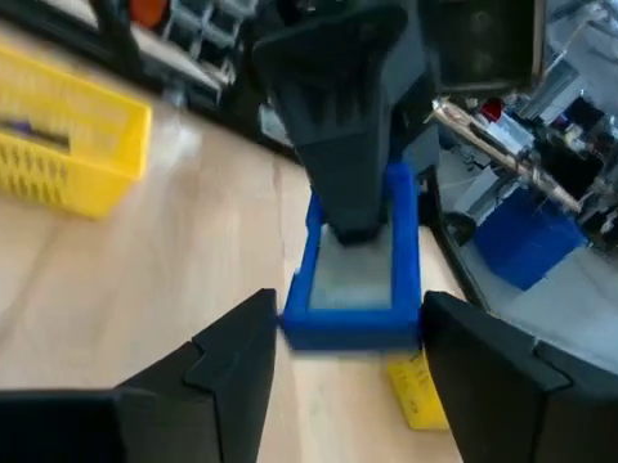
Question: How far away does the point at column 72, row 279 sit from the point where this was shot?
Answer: I'd say 0.247m.

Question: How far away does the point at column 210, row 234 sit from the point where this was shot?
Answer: I'd say 0.342m.

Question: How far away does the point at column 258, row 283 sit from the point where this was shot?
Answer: I'd say 0.337m.

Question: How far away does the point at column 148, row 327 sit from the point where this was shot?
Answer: I'd say 0.255m.

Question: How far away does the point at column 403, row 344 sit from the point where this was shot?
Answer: I'd say 0.095m.

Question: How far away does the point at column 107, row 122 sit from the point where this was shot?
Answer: I'd say 0.335m.

